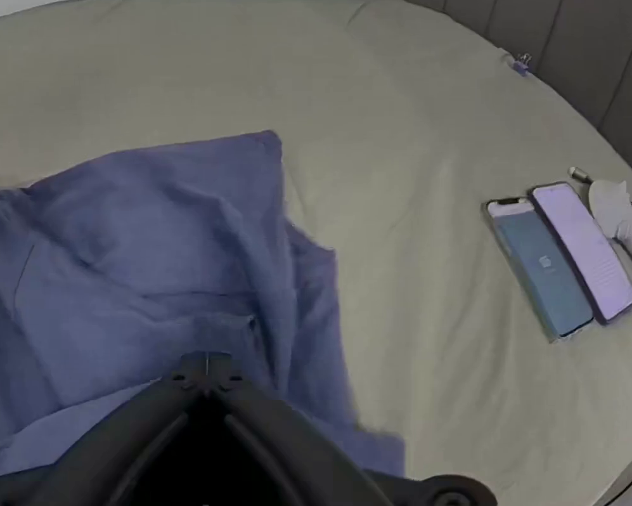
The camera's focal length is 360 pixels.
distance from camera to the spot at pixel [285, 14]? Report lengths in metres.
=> I'd say 0.595 metres.
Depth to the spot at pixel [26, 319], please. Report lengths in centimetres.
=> About 14.7 centimetres.
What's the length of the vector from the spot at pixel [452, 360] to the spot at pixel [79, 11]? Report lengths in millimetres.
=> They're about 912 millimetres apart.
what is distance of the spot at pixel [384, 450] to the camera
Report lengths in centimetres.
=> 17.9 centimetres from the camera.
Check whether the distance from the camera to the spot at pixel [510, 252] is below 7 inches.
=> no
